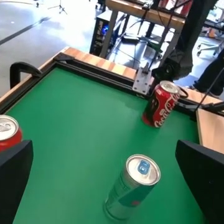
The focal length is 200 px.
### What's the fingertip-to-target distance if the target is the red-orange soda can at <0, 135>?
23.2 cm.

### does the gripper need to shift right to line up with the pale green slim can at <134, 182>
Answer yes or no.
yes

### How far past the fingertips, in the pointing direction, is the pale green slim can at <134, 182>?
Looks like 13.3 cm.

